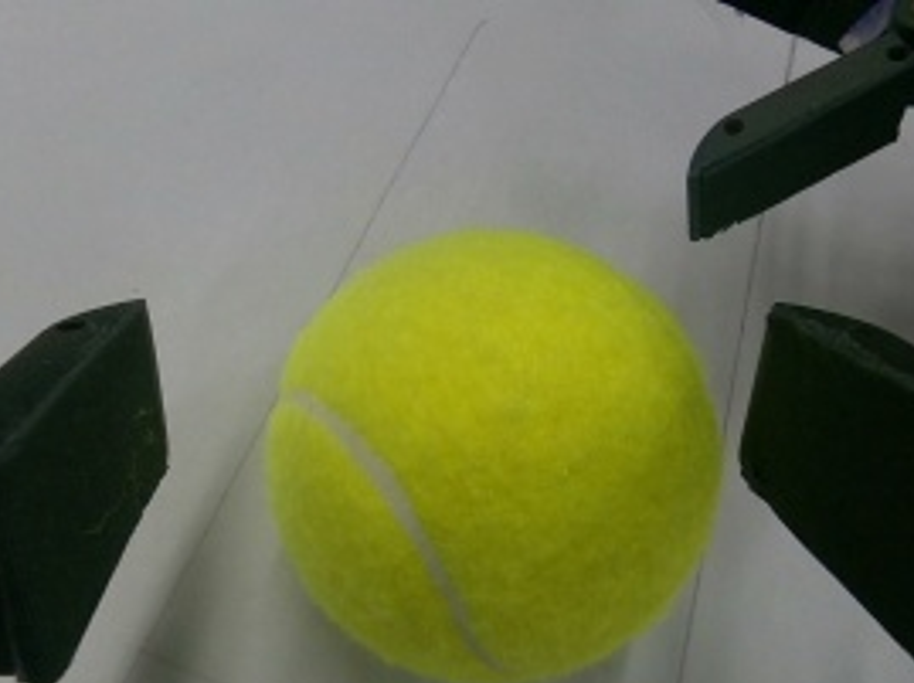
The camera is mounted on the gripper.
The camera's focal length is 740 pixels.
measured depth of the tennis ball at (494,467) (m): 0.081
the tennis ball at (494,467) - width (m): 0.059
